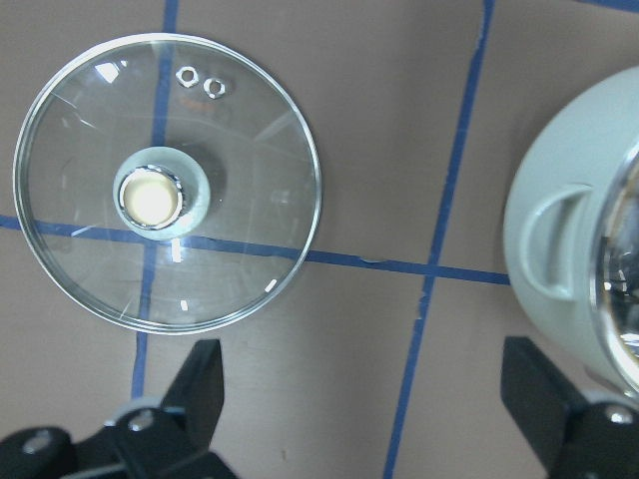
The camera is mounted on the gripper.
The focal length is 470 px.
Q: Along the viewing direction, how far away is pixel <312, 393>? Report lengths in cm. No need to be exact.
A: The camera is separated from pixel <312, 393> by 42 cm.
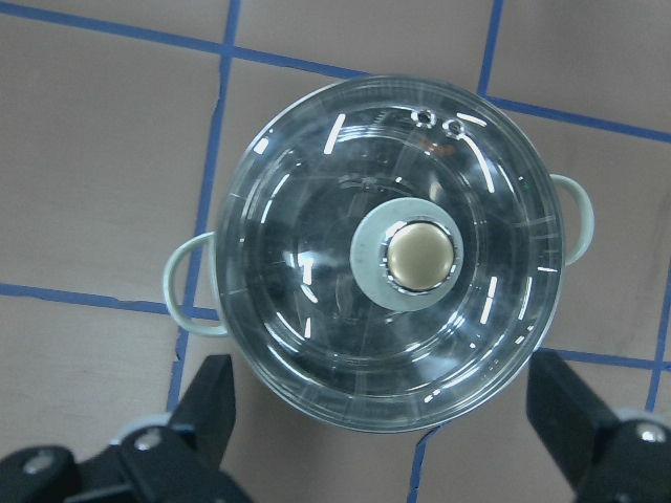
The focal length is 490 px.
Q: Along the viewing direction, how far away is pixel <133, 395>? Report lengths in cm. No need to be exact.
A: The camera is separated from pixel <133, 395> by 44 cm.
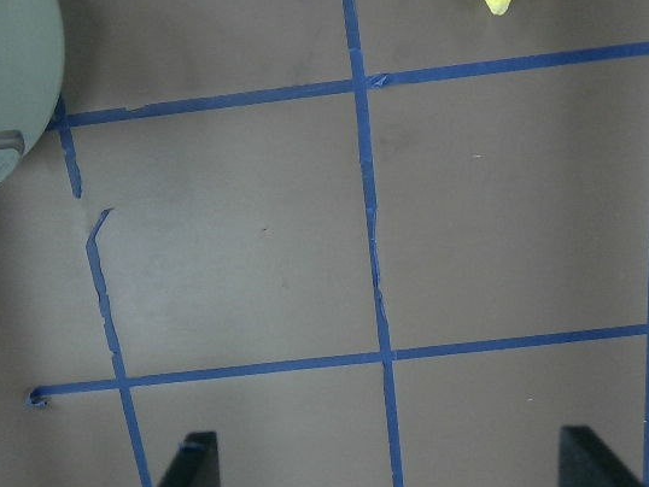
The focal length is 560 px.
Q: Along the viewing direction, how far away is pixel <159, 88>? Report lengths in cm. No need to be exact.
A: The camera is separated from pixel <159, 88> by 45 cm.
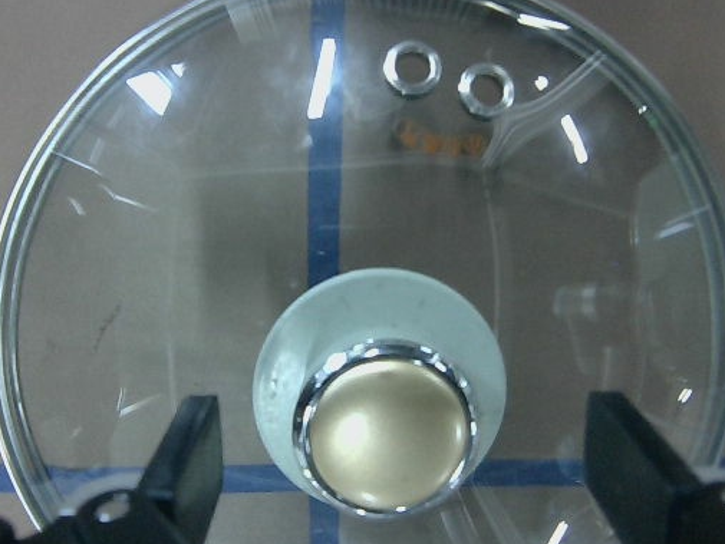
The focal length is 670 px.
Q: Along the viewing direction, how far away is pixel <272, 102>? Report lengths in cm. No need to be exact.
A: The camera is separated from pixel <272, 102> by 20 cm.
